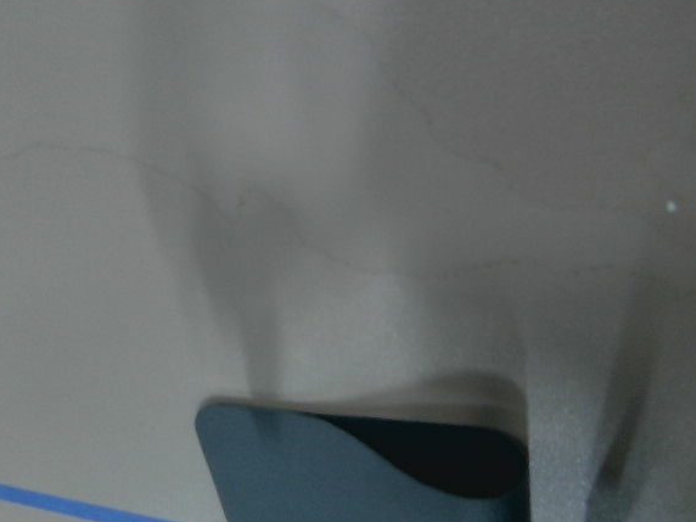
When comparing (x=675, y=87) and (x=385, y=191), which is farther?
(x=385, y=191)

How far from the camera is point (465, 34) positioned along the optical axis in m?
0.103

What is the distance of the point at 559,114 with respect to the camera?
10.4 cm

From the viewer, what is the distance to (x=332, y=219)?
0.426 ft

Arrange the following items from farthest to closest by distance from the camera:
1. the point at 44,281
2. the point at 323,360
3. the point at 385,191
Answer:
the point at 44,281 > the point at 323,360 > the point at 385,191

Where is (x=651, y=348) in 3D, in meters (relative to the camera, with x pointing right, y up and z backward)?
(0.065, -0.019, -0.119)

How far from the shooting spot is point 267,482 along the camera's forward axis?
174 mm

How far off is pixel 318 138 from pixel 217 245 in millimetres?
41

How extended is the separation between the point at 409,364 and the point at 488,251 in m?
0.038

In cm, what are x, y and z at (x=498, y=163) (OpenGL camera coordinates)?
(3.0, 2.0, -11.2)

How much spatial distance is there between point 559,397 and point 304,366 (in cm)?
6.5

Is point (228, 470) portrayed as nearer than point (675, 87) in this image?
No

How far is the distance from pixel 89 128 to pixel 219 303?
0.179 feet

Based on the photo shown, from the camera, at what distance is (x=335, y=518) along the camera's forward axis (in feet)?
0.546

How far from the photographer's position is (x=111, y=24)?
0.410ft

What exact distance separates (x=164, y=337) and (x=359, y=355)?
0.195 feet

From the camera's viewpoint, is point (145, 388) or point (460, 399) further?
point (145, 388)

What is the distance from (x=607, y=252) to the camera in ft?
0.371

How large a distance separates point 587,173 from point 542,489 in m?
0.086

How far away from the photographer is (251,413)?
0.164 metres

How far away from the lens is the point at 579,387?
0.129 m

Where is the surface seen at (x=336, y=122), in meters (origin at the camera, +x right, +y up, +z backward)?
(-0.002, 0.029, -0.119)

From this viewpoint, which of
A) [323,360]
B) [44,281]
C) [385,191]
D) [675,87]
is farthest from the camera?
[44,281]
